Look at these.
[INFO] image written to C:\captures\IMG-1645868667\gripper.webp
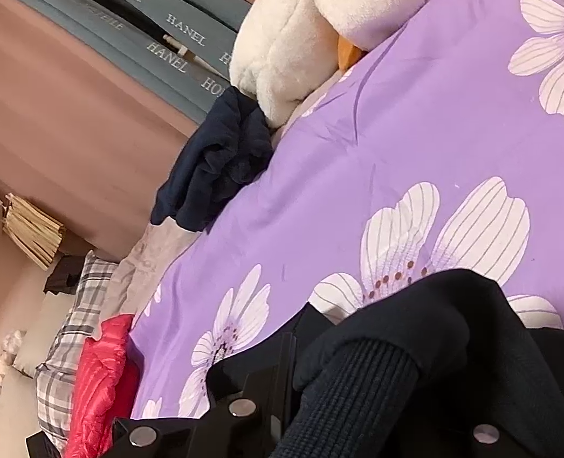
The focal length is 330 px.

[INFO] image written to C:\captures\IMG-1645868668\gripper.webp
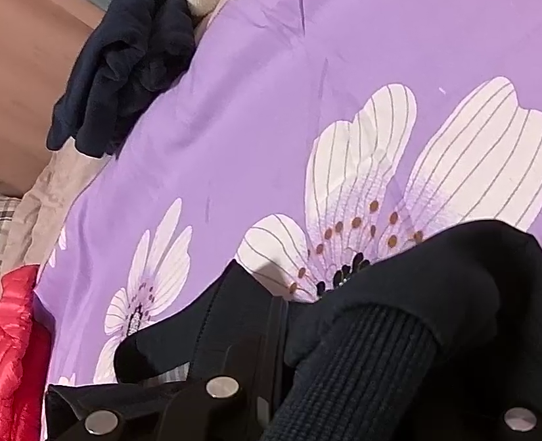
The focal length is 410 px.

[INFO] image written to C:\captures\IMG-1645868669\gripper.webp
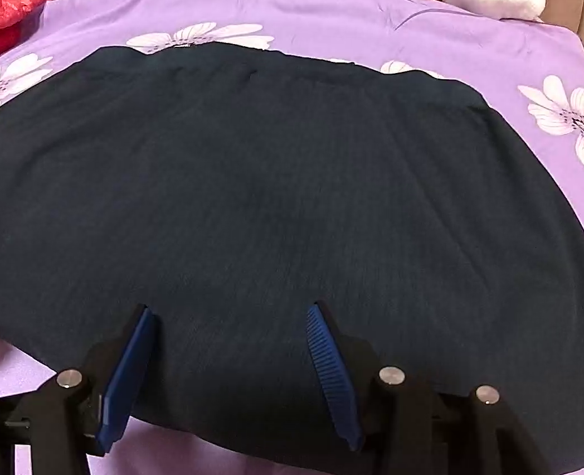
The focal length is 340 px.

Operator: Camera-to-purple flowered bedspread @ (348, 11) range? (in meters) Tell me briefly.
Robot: 0.467 metres from the camera.
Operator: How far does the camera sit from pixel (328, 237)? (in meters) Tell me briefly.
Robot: Estimated at 0.166 metres.
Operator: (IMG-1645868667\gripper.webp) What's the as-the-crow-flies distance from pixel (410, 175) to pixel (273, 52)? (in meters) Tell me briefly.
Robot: roughly 0.342 metres
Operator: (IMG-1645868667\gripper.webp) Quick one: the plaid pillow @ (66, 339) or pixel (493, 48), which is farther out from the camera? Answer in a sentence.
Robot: That would be the plaid pillow @ (66, 339).
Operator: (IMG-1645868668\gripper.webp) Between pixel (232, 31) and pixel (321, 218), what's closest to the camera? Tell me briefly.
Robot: Pixel (321, 218), by the look of it.
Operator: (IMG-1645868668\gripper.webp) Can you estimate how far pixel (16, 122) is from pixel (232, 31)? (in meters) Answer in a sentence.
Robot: That's roughly 1.303 metres.
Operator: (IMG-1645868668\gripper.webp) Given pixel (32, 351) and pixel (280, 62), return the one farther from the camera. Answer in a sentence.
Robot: Pixel (32, 351) lies farther out.
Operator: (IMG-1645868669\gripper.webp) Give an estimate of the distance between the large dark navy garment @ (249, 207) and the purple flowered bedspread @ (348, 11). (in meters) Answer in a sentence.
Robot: They're about 0.472 metres apart.
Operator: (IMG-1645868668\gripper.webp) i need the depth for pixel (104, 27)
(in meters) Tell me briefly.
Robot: Roughly 0.411 metres.
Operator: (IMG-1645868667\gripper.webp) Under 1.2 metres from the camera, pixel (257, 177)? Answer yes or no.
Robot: Yes
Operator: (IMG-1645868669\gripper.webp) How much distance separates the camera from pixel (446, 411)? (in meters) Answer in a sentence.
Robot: I'd estimate 0.075 metres.
